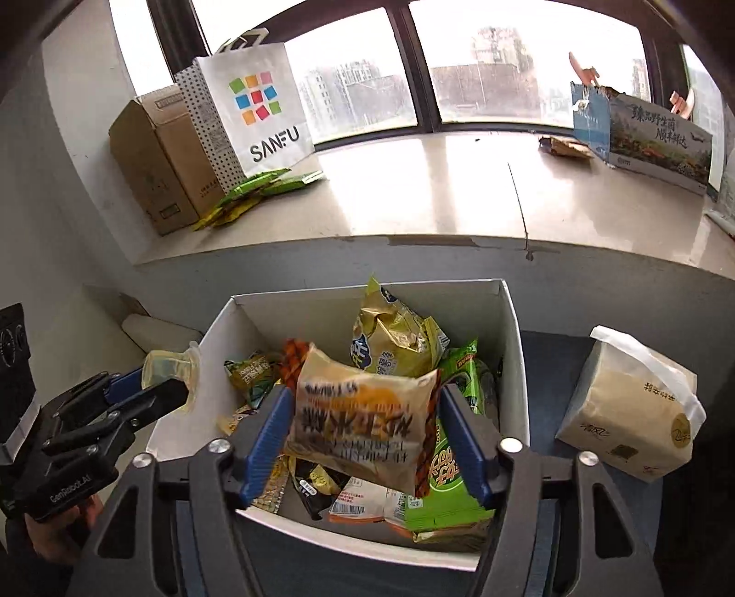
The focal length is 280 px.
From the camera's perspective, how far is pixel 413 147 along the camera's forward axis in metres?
0.531

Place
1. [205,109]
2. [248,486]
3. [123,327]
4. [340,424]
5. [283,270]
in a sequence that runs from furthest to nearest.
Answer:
[123,327]
[205,109]
[283,270]
[340,424]
[248,486]

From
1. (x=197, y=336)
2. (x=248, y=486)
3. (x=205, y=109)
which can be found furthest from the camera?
(x=197, y=336)

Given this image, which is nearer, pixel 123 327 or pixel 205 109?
pixel 205 109

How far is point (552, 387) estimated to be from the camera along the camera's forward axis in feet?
0.806

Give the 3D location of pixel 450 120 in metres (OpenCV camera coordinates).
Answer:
(0.239, -0.535, 0.603)

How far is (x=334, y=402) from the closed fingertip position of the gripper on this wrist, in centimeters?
2.0

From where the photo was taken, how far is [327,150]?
72.9 centimetres

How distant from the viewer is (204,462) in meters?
0.066

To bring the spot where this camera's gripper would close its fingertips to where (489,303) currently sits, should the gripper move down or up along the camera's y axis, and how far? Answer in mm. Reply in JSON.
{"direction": "up", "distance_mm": 48}

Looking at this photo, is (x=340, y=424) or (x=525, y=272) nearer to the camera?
(x=340, y=424)

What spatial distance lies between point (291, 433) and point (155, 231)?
858 mm

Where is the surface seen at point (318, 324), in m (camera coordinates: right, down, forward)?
(-0.046, 0.008, 0.297)

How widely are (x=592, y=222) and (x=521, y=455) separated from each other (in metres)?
0.289

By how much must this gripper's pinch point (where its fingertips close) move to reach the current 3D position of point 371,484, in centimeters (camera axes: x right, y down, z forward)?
(0.6, 8.9, 5.7)

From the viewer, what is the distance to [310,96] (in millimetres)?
654

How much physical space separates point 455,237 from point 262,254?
261 mm

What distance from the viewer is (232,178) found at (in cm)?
58.5

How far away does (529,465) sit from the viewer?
62mm

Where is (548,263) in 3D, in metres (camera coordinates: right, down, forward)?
(0.182, -0.053, 0.229)

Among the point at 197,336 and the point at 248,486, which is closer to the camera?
the point at 248,486

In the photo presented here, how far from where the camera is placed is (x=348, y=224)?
32.4cm

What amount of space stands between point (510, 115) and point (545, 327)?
610 millimetres

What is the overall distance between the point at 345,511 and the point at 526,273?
272mm

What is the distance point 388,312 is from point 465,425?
5.77 inches

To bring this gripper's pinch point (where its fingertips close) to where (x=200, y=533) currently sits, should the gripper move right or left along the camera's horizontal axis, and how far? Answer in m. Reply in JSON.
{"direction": "left", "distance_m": 0.037}

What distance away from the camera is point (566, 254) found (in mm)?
213
